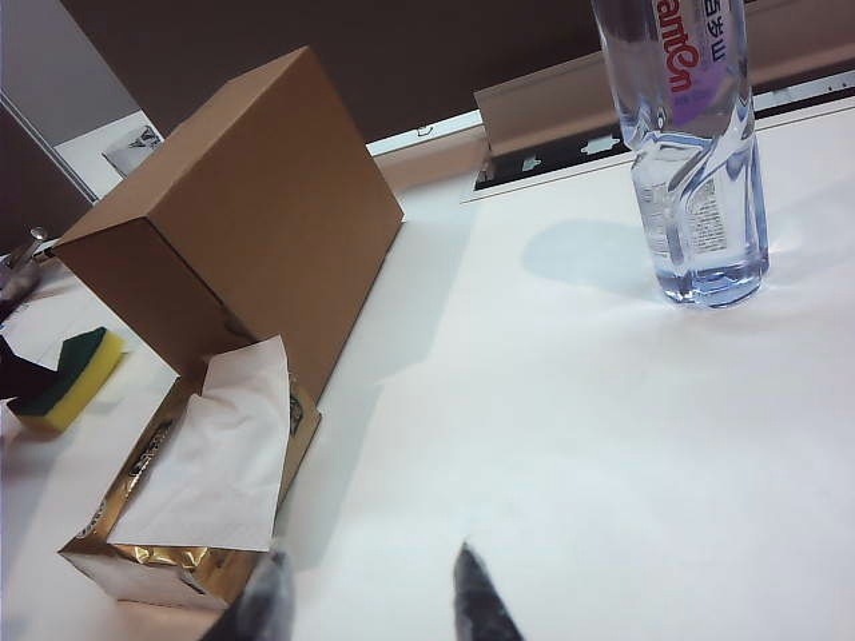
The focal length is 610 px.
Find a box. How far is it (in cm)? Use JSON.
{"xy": [250, 233], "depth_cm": 39.5}
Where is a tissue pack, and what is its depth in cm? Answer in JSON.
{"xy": [162, 574], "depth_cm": 31.9}
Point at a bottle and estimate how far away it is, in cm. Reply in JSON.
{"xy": [675, 52], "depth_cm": 26.2}
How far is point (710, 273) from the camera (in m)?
0.344
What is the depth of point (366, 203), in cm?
52.8
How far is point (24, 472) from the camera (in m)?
0.538
